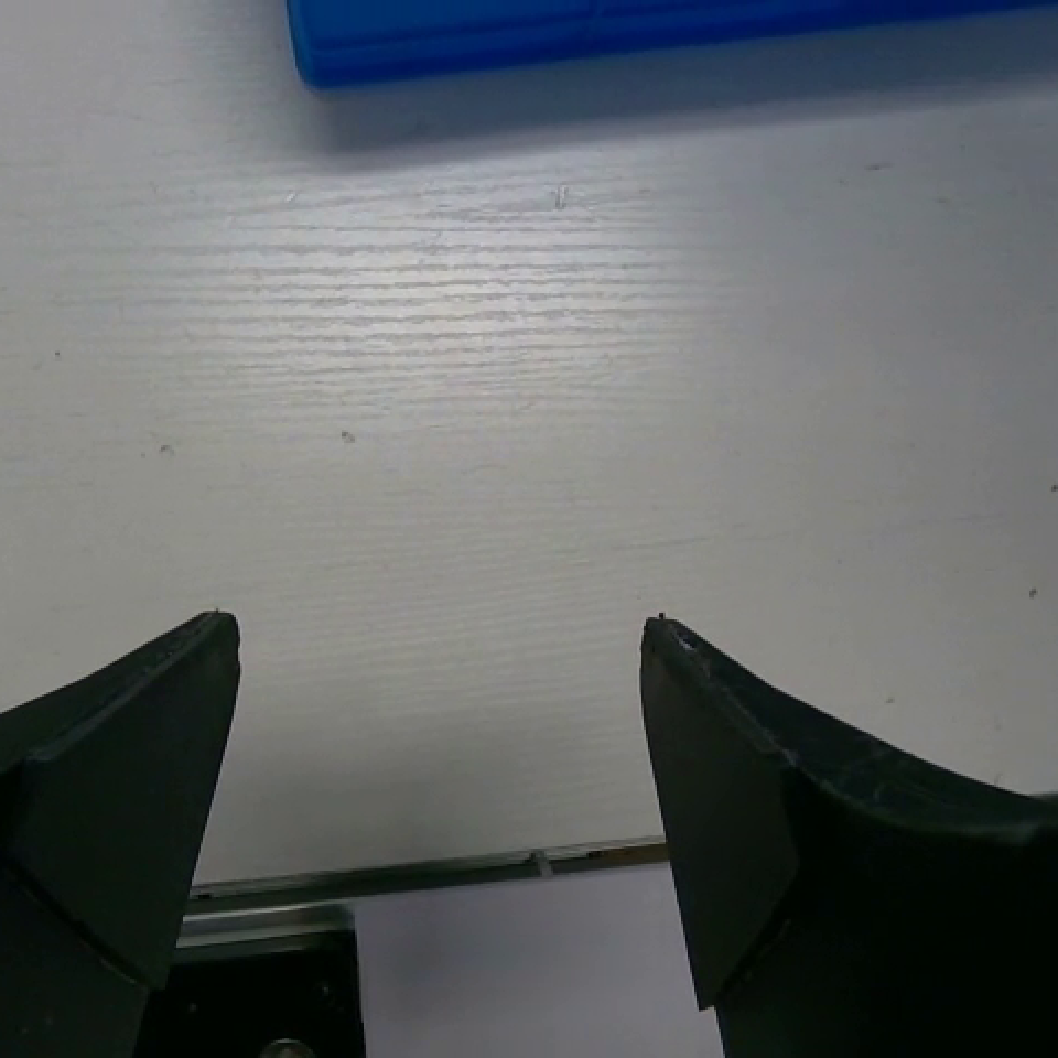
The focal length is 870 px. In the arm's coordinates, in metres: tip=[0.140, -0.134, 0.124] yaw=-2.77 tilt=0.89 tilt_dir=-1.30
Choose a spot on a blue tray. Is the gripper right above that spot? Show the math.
Blue tray: pixel (353, 42)
Where the gripper would land: (402, 592)
Gap right in the image ≈ -0.016 m
Gap up in the image ≈ 0.152 m
Image right, in the arm's axes = (cos(yaw), sin(yaw)) = (cos(-2.77), sin(-2.77)) = (-0.932, -0.363)
Image up, in the arm's axes = (-sin(yaw), cos(yaw)) = (0.363, -0.932)
Move = gap right × image right + gap up × image up = -0.016 × (-0.932, -0.363) + 0.152 × (0.363, -0.932) = (0.070, -0.136) m
Goal = tip + move = (0.140, -0.134) + (0.070, -0.136) = (0.210, -0.270) m
Length of the move = √(0.070² + (-0.136)²) = 0.153 m
Lined up (within 0.02 m)? 0.153 ≥ 0.02, so no
